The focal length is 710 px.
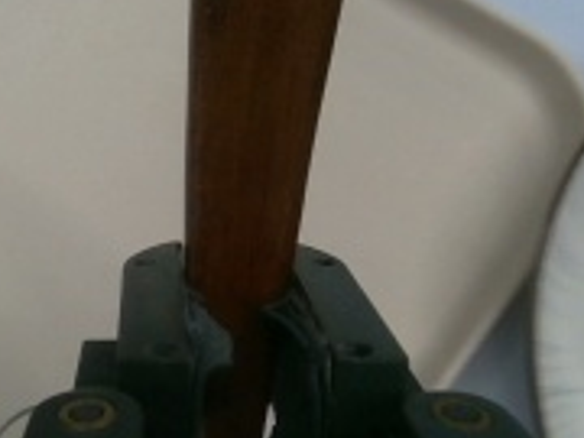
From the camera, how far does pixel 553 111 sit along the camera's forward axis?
0.212 m

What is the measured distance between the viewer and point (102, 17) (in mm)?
218

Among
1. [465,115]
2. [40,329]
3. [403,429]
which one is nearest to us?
[403,429]

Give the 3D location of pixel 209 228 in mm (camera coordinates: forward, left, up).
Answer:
(87, 10, -1)

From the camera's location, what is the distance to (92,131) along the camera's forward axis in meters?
0.208

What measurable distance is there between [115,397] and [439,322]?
5.49 inches

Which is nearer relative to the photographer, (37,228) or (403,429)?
(403,429)

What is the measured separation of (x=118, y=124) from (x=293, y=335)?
0.463 feet

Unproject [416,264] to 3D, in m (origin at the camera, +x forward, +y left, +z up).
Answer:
(0.203, -0.033, -0.013)

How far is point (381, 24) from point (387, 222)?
0.198 feet

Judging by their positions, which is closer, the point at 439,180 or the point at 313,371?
the point at 313,371

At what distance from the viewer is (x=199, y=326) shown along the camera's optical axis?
0.295ft

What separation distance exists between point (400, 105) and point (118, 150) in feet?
0.273

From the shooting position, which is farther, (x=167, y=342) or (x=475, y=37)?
(x=475, y=37)

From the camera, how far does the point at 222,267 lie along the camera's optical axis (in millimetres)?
89

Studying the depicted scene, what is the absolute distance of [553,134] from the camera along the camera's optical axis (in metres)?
0.211

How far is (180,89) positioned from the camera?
0.213 meters

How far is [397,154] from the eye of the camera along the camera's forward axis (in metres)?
0.211

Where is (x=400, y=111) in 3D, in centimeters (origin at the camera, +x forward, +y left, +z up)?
(21.4, -3.0, 3.1)

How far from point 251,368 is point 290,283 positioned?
0.040 ft

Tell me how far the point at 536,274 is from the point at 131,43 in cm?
13.1

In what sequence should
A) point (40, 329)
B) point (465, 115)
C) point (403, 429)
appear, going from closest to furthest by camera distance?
1. point (403, 429)
2. point (40, 329)
3. point (465, 115)

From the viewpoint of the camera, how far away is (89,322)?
19.4 cm
